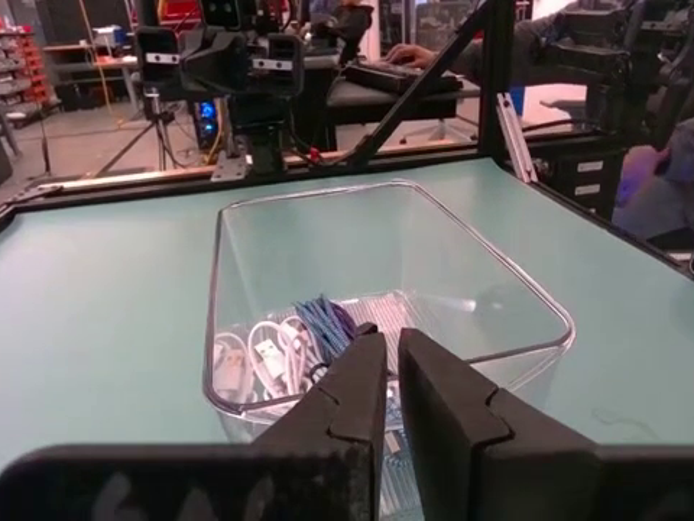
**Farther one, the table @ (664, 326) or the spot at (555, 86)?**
the spot at (555, 86)

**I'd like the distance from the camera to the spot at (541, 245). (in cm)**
around 52.6 cm

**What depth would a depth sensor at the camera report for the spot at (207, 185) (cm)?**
around 75.7 cm

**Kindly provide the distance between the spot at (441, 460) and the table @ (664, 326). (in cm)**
around 40.6 cm

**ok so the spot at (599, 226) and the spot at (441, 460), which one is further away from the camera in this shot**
the spot at (599, 226)

